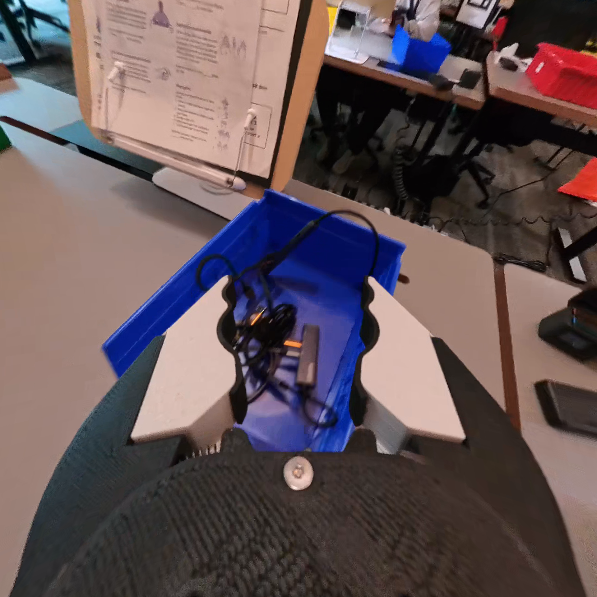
### From the surface at (x=499, y=343), how far is the surface at (x=218, y=375), in centimetres? Answer in a sentence.
The surface at (x=218, y=375) lies at a distance from the surface at (x=499, y=343) of about 46.6 centimeters.

### Depth check: which is nearer the camera, the surface at (x=26, y=378) or the surface at (x=503, y=120)? Answer in a sentence.
Comparing the surface at (x=26, y=378) and the surface at (x=503, y=120), the smaller distance from the camera belongs to the surface at (x=26, y=378).

### What's the depth to the surface at (x=428, y=346), in centimetres? Answer in a sentence.
Along the camera's viewing axis, the surface at (x=428, y=346) is 8.4 centimeters out.

